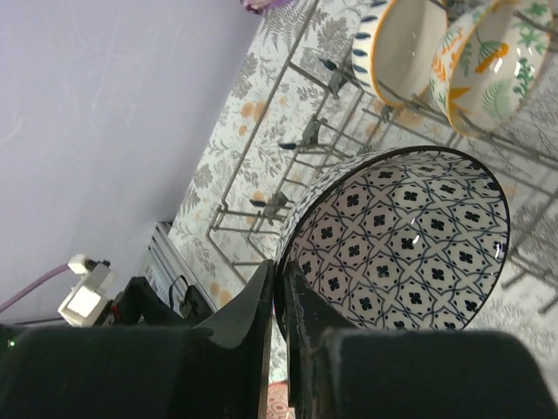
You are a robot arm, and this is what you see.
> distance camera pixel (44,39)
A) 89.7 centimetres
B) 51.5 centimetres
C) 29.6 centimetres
B
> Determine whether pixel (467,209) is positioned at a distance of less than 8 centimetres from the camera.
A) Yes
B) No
B
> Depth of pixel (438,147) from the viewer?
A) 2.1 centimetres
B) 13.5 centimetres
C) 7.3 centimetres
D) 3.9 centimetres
B
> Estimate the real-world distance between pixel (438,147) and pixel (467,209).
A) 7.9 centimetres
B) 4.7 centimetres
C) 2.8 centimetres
B
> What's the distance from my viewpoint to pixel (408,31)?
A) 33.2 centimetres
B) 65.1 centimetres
A
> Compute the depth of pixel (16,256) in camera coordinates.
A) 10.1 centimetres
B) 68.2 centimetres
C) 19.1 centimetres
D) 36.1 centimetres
B
